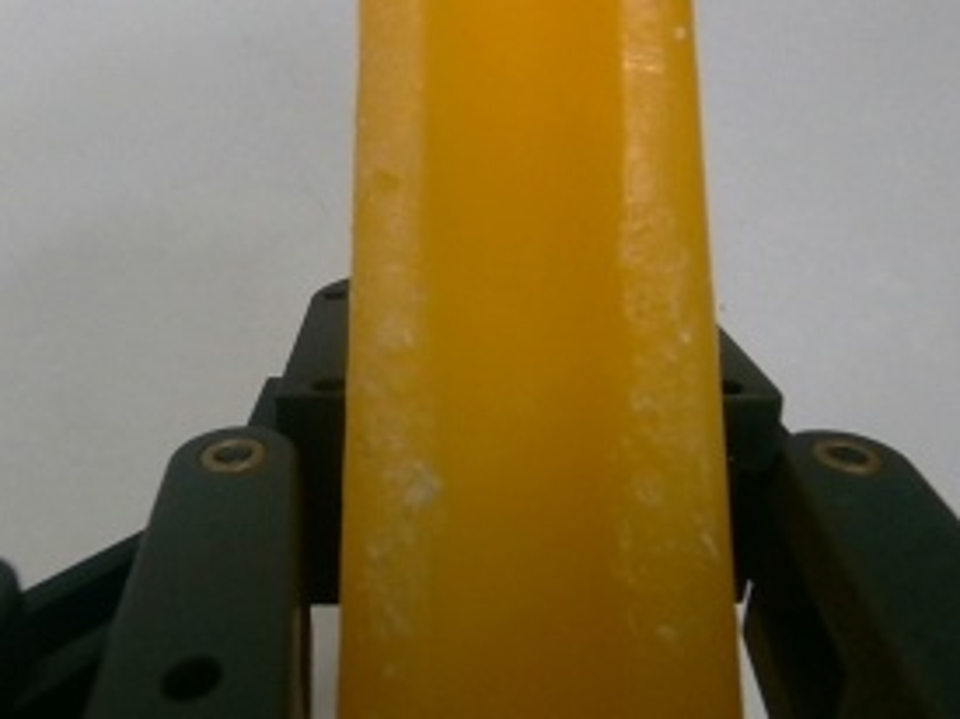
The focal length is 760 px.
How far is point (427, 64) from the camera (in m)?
0.077
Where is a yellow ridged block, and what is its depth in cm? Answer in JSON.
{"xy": [535, 657], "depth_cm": 6.7}
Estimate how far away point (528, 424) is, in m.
0.071
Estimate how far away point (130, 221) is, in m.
0.176
